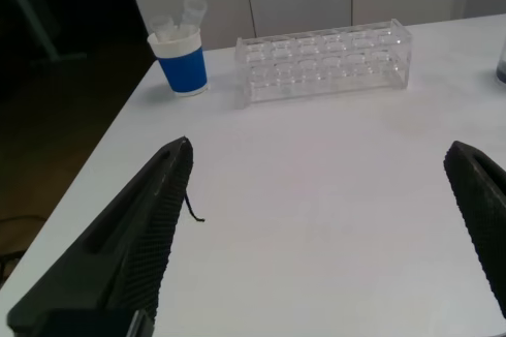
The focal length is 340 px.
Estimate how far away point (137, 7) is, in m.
1.179
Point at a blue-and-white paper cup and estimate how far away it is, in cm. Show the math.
Location: (177, 53)
Edge pixels: (174, 40), (182, 96)
Apparent size = sqrt((182 - 174)**2 + (96 - 40)**2) = 57 px
Real size ~ 8.5 cm
Distance = focal length * real size / apparent size = 340 * 8.5 / 57 = 50.7 cm
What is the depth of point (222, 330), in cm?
24.7
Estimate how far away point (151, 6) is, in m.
1.186
